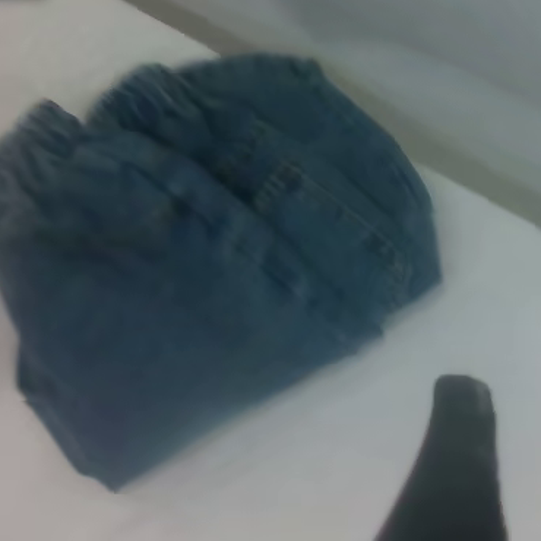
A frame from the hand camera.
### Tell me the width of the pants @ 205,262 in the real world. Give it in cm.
It's about 28.7 cm across.

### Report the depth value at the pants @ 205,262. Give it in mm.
The pants @ 205,262 sits about 610 mm away.

